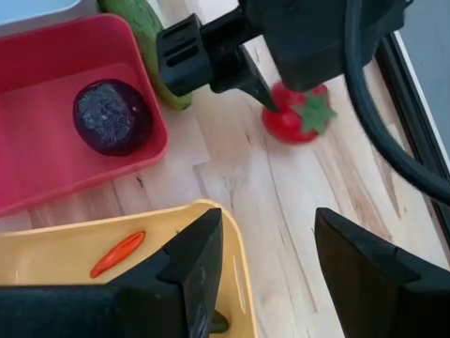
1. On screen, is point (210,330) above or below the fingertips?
Below.
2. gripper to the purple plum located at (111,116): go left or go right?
Left.
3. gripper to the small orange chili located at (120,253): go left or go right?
Left.
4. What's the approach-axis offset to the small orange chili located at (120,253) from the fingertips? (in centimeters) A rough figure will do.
13 cm.
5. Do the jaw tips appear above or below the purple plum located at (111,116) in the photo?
Below.
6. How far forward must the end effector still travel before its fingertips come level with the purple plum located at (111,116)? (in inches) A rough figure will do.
6 in.
